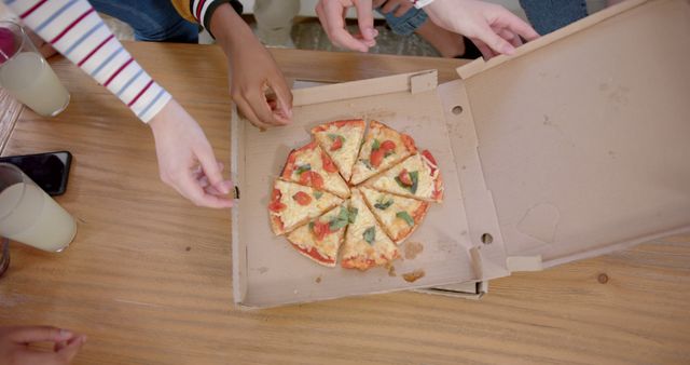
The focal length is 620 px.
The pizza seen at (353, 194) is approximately 0.250 metres in width.
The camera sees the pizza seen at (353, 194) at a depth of 0.913 metres.
